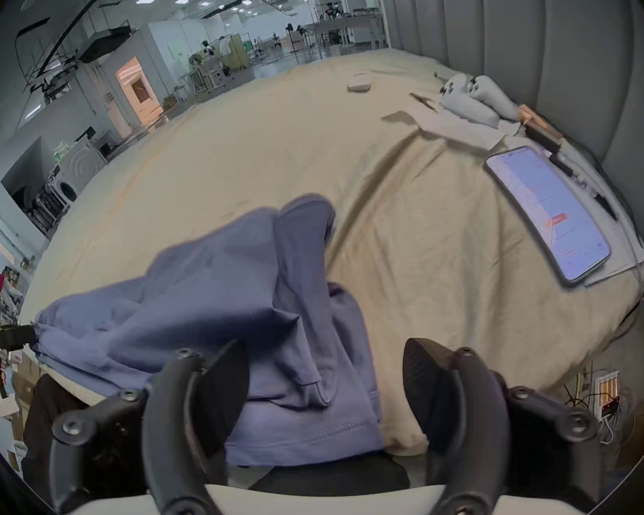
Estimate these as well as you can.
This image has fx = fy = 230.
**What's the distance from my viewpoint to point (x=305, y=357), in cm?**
It's about 15.1 cm away.

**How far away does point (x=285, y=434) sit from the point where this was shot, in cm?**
Point (x=285, y=434) sits about 13.1 cm away.

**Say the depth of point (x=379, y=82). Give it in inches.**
About 14.7 in from the camera.

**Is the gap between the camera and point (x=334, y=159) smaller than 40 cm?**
yes

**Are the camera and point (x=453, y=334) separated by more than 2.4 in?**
yes

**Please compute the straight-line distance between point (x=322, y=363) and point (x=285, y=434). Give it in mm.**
Best guess: 62 mm.

